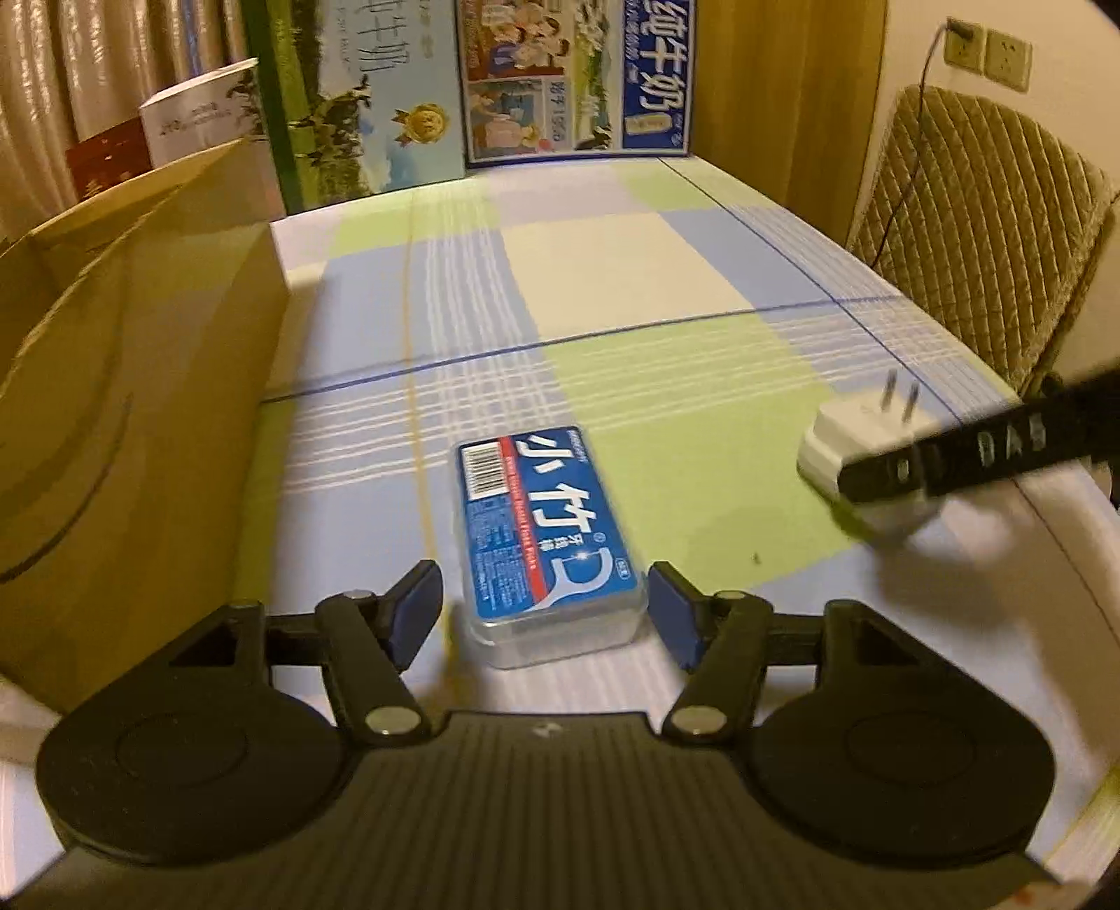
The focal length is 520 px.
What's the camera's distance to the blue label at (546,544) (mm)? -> 153 millimetres
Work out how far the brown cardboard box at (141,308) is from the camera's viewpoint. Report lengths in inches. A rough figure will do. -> 5 inches
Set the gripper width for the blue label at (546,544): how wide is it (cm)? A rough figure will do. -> 5 centimetres
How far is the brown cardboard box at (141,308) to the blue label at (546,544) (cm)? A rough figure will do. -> 16 centimetres
